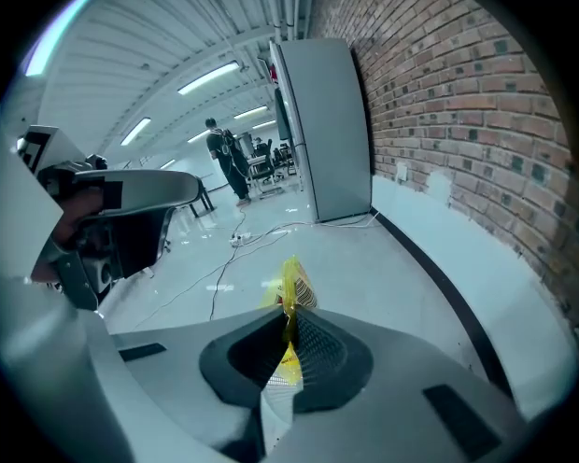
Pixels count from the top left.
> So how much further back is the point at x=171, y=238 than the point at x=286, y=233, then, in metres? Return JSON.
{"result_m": 0.86}
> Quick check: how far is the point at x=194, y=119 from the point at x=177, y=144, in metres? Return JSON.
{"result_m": 1.19}
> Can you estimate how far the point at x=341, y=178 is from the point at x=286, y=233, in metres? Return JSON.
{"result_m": 0.66}
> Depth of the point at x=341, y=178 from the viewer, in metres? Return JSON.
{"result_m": 1.06}
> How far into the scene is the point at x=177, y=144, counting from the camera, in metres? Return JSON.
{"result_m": 3.78}
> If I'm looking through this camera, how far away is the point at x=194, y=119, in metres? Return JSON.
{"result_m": 3.25}
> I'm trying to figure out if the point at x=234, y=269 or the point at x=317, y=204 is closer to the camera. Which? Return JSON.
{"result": "point at x=234, y=269"}
